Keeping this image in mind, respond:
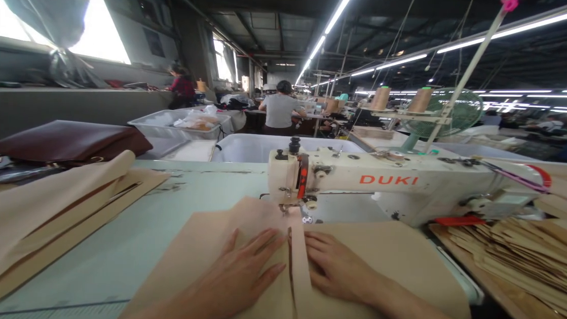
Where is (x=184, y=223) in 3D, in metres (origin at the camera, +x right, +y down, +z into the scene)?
(-0.198, 0.174, 0.352)

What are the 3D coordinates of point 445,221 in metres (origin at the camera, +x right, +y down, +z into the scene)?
(0.334, 0.171, 0.284)

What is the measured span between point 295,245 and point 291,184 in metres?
0.154

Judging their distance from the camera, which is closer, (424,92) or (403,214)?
(403,214)

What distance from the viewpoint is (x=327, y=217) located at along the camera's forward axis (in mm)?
373

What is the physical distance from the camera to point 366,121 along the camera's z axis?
1439 mm

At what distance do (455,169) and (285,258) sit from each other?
373 millimetres

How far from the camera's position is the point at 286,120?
70.20 inches

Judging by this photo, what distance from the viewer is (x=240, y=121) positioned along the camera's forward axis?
6.091ft

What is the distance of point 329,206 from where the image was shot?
1.341 ft

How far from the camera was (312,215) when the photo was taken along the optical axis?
14.90 inches

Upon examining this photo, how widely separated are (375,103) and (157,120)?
1.953 meters

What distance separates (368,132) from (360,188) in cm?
126.5

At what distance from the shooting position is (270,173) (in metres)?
0.251

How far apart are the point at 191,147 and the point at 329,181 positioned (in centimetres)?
81.3

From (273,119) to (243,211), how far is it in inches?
62.43

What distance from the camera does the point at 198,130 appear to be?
134.7cm

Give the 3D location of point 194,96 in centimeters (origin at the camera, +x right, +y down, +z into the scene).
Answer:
(-189.5, -180.7, 363.3)

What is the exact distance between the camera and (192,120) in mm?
1355
